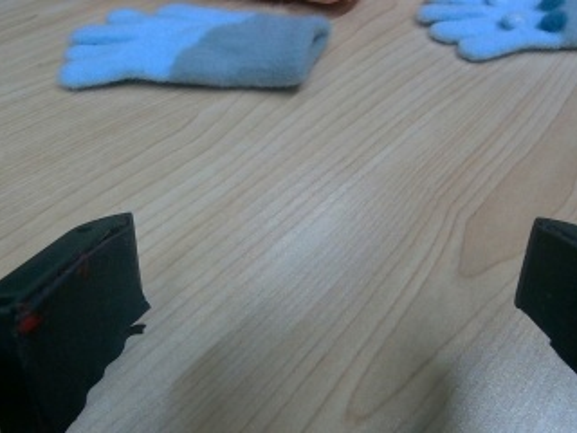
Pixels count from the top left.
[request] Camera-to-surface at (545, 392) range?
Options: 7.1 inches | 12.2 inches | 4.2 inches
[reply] 4.2 inches
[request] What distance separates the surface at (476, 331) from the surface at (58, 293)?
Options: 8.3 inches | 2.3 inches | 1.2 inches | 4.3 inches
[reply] 4.3 inches
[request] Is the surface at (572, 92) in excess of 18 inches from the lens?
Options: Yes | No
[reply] No
